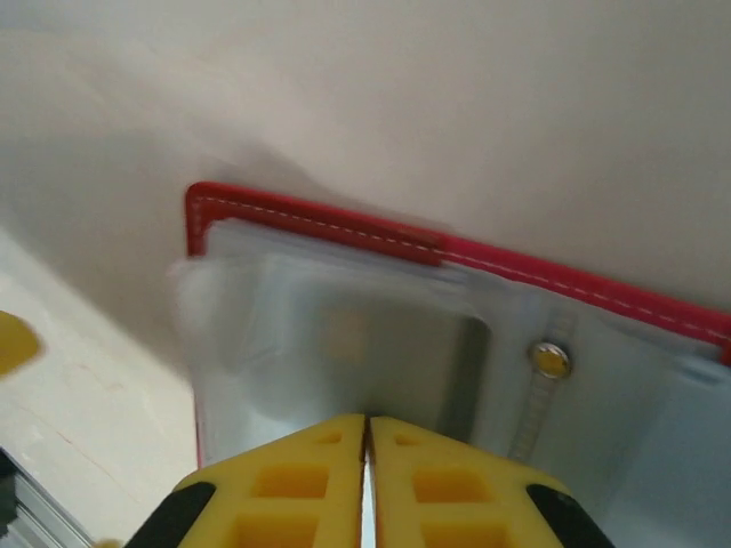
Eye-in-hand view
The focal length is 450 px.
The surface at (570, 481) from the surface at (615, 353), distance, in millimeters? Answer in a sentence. The Euclidean distance from the surface at (570, 481) to the surface at (615, 353) measures 28 millimeters.
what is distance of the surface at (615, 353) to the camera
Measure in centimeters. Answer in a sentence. The distance from the camera to the surface at (615, 353) is 7.2 centimeters.
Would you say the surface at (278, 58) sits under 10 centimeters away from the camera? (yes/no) Yes.
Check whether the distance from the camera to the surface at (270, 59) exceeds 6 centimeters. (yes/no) Yes.
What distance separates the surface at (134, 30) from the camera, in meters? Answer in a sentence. Relative to the camera, the surface at (134, 30) sits at a depth of 0.097 meters.
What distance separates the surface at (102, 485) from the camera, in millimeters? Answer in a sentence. Measured from the camera, the surface at (102, 485) is 184 millimeters away.
